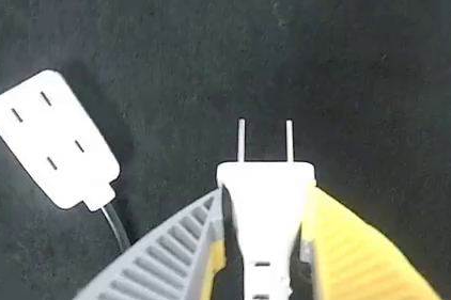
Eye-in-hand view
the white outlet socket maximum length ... 58 millimetres
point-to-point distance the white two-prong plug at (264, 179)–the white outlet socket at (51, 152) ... 105 millimetres
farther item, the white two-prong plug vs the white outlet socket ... The white outlet socket
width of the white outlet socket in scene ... 31 millimetres
